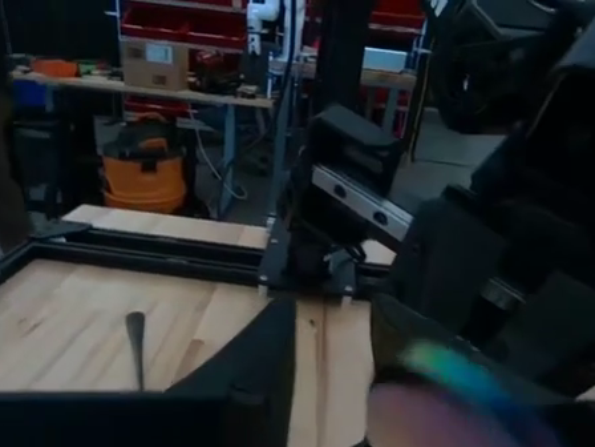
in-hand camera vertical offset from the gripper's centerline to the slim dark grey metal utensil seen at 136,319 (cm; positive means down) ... 18.7
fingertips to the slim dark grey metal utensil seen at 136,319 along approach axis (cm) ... 32.1
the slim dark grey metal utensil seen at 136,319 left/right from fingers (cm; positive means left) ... 19.6
